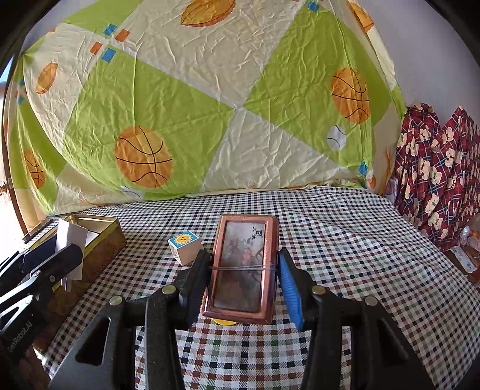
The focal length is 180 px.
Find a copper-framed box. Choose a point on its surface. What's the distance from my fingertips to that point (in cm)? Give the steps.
Where the fingertips would meet: pixel (243, 257), depth: about 12.9 cm
Copper-framed box: pixel (225, 283), depth: about 10.5 cm
Forward = object depth - fingertip depth = 10.5 - 12.9 = -2.4 cm
Right of the fingertips: about -1.1 cm
Down from the fingertips: about 1.0 cm
Distance = sqrt(forward^2 + right^2 + down^2) = sqrt((-2.4)^2 + (-1.1)^2 + 1.0^2) = 2.8 cm
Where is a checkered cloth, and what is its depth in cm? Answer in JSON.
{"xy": [349, 237], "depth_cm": 26.5}
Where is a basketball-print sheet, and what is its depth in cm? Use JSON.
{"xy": [147, 99], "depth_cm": 32.9}
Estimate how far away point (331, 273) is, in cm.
20.8
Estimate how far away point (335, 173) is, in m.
0.441
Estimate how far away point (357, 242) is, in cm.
25.2
